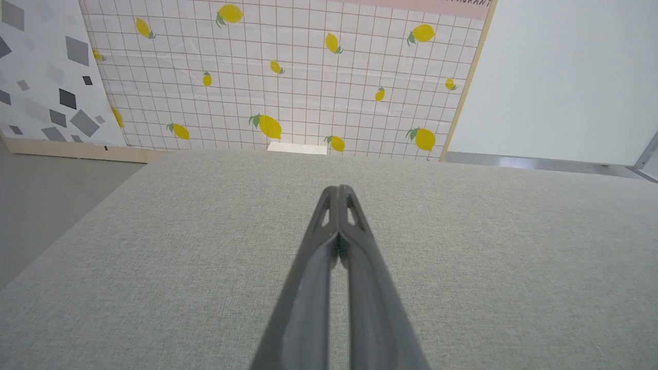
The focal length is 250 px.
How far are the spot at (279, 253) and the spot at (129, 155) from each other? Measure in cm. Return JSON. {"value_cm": 110.5}
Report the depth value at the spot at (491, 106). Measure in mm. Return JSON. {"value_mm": 1072}
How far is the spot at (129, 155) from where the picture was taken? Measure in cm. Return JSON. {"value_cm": 103.0}
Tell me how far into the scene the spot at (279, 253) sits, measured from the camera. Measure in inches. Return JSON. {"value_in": 10.2}
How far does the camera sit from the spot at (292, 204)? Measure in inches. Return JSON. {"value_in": 12.9}
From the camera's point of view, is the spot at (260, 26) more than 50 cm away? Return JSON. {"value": true}
